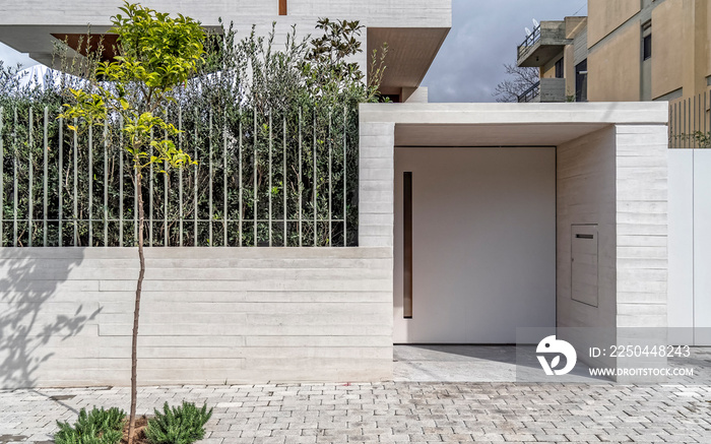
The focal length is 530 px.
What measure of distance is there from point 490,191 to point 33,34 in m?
8.39

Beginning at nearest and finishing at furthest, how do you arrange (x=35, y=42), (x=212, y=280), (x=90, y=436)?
(x=90, y=436) → (x=212, y=280) → (x=35, y=42)

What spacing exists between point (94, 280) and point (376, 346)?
10.8 ft

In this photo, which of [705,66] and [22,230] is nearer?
[22,230]

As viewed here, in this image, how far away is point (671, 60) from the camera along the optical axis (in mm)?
14797

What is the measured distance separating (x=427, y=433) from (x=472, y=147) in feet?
15.4

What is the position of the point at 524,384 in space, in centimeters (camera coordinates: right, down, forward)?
(193, 185, 607)

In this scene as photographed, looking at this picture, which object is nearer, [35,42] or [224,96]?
[224,96]

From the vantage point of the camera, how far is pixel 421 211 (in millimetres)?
8117

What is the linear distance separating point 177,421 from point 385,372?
247 centimetres

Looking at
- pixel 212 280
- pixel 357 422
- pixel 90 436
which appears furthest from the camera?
pixel 212 280

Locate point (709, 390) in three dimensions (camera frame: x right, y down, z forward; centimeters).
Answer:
(388, 185, 584)

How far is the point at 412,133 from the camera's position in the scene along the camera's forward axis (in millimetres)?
6867

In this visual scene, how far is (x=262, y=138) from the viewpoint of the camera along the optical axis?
249 inches

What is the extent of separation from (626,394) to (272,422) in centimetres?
376

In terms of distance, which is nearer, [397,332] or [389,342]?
[389,342]

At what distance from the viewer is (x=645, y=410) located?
5.21 m

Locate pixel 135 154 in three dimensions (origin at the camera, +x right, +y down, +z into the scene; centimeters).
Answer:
(-181, -55, 438)

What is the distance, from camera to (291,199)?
250 inches

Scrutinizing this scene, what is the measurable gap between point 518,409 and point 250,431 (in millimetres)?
2579

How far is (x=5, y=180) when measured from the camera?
6262 mm

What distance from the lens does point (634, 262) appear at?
607 centimetres

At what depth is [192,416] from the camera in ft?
14.9
